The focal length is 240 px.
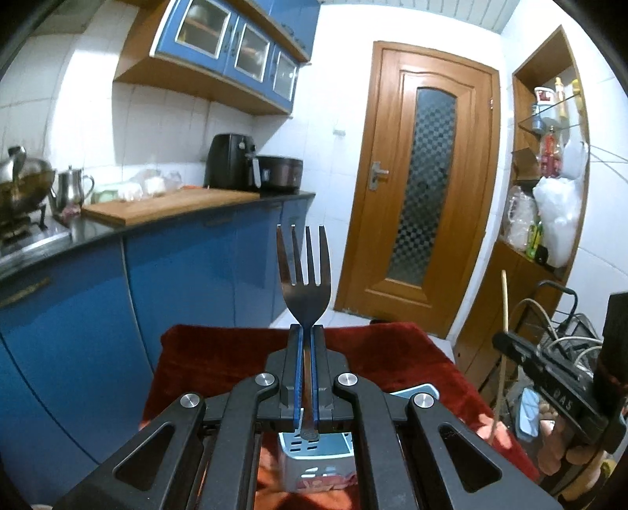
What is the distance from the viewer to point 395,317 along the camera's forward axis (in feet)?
5.200

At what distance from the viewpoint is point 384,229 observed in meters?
1.440

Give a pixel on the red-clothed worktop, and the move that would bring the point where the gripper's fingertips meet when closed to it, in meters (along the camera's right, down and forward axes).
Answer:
[220, 360], offset (-0.155, 0.127, 0.254)

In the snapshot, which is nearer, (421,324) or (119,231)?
(119,231)

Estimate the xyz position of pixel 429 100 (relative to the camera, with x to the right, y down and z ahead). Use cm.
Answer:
(72.8, -101.6, 107.0)

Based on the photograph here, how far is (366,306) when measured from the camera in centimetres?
163.7

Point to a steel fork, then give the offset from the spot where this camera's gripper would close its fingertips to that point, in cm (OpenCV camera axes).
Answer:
(306, 303), offset (-0.1, -1.7, -0.8)

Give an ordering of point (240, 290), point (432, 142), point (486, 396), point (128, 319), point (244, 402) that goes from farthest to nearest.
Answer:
1. point (432, 142)
2. point (240, 290)
3. point (486, 396)
4. point (128, 319)
5. point (244, 402)

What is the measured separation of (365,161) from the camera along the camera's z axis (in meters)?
1.337

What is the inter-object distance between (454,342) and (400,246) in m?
0.774

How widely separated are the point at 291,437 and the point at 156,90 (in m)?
1.289

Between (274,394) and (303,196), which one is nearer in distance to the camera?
(274,394)

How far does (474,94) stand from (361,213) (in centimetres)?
113.5

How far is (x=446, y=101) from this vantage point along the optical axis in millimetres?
1031

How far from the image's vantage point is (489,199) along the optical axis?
112.6 cm

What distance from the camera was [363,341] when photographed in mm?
490

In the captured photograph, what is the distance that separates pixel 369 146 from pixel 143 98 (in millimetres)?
1259

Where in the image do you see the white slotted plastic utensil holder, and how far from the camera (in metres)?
(314, 459), 0.162 metres

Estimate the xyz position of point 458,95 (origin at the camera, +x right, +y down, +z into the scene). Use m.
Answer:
(0.912, -1.056, 0.979)

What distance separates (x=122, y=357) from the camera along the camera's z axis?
0.474 m
